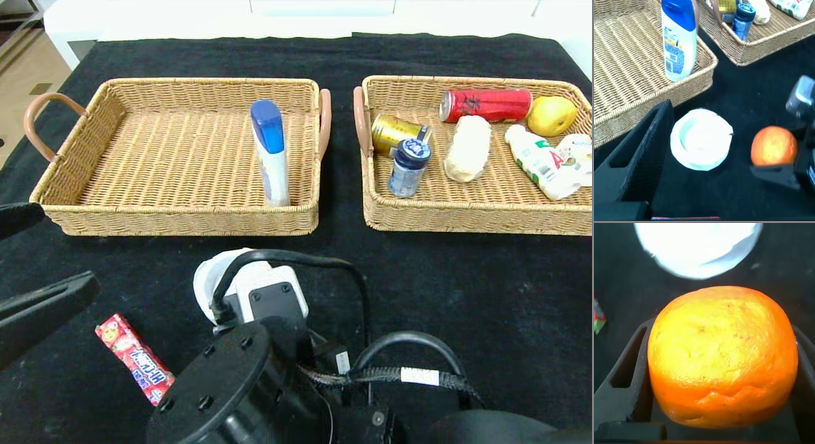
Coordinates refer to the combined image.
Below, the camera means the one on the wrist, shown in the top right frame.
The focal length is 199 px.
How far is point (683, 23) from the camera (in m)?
0.296
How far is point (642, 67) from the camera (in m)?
0.405
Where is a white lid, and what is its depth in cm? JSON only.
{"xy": [701, 137], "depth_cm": 34.4}
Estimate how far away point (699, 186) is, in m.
0.319
